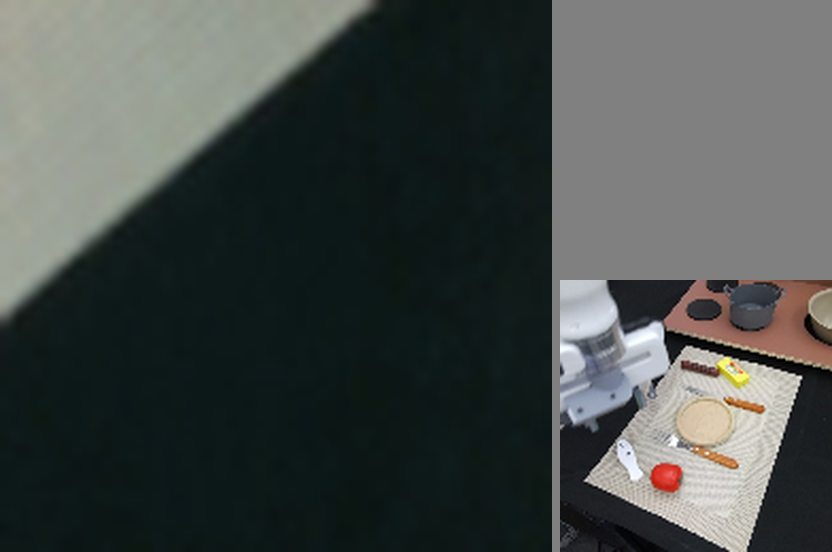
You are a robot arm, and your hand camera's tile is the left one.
[request] I'd like the distance from the camera to the surface at (526, 128). Report lengths in millimetres. Format: JSON
[reply] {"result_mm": 181}
[request] Between the surface at (138, 209) and the surface at (219, 393), how far is it? Report lengths in millimetres. Format: JSON
[reply] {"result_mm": 26}
[request] Can you tell how far the surface at (5, 495) is from the camera? Report lengths in millimetres. Format: JSON
[reply] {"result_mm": 200}
[request] Depth of the surface at (281, 464) from the viewer? Report lengths in millimetres. Format: JSON
[reply] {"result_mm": 198}
[request] How far back from the lens is the surface at (138, 209)? Report lengths in millimetres. Format: JSON
[reply] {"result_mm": 186}
[request] Depth estimate for the surface at (219, 393), please. Report lengths in millimetres. Format: JSON
[reply] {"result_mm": 194}
[request] Say the depth of the surface at (342, 250). Report lengths in millimetres. Format: JSON
[reply] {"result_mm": 187}
[request] What's the depth to the surface at (454, 199)? Report lengths in millimetres. Format: JSON
[reply] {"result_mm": 185}
